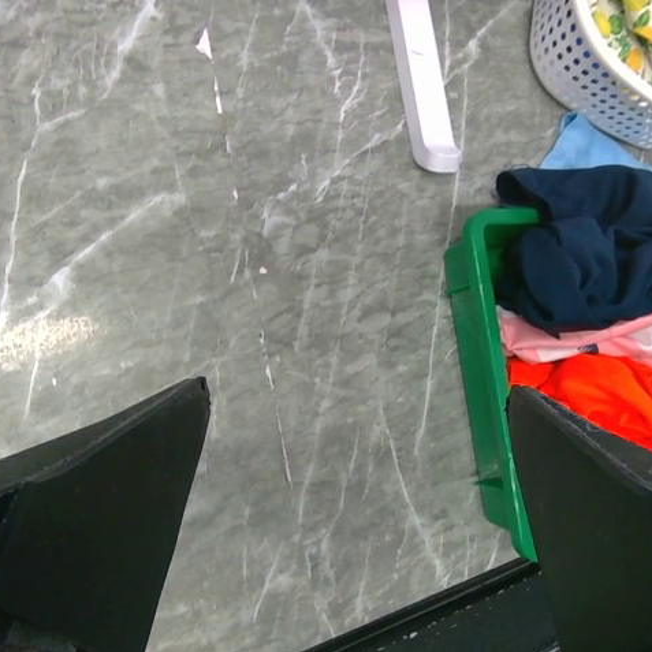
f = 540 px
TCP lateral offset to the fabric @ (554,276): 11.2cm to the right
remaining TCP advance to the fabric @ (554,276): 15.5cm
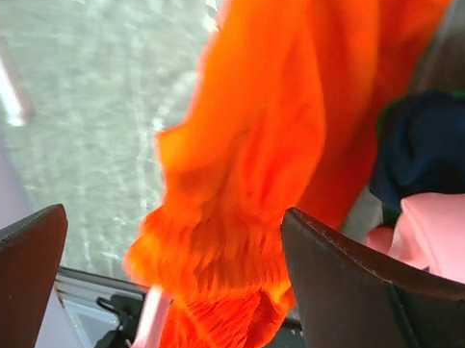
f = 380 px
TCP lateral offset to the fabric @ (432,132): 14.4cm to the right
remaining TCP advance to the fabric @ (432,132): 7.0cm
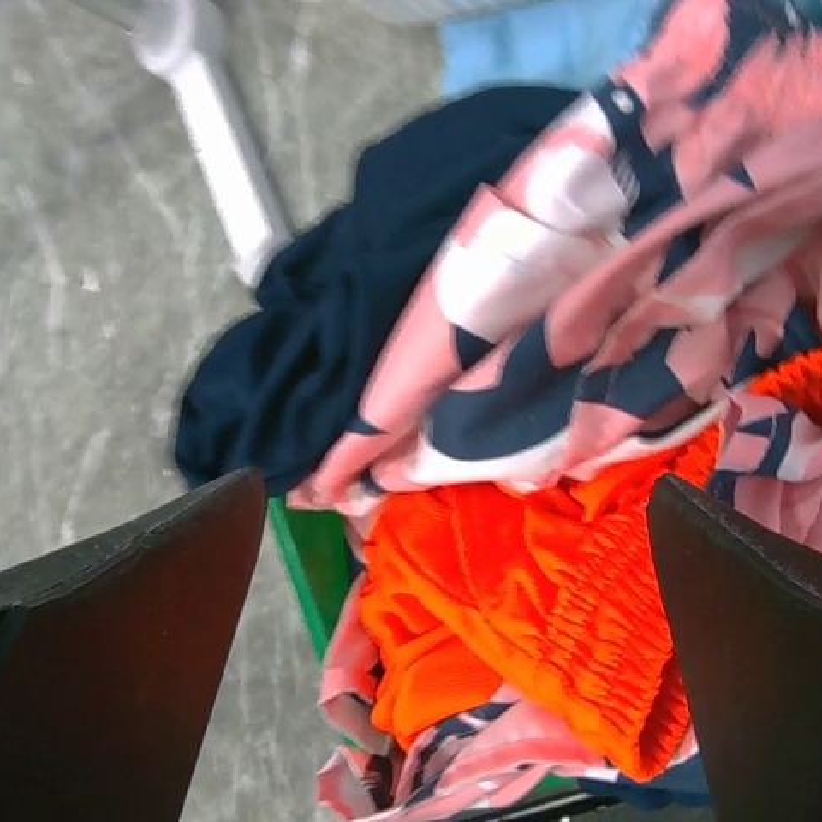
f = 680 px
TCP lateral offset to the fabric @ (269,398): 7.2cm to the left
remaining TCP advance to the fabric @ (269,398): 8.1cm
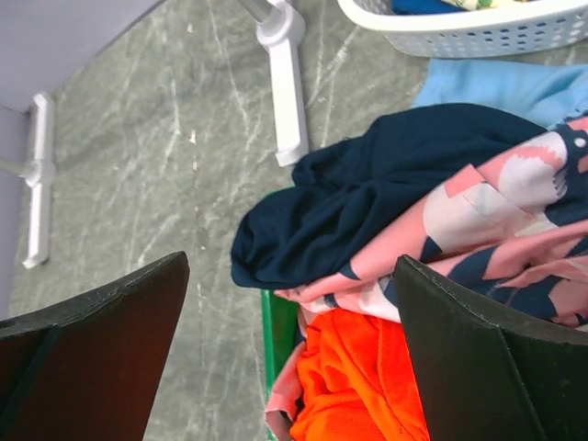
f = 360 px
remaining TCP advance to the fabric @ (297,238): 6.1cm
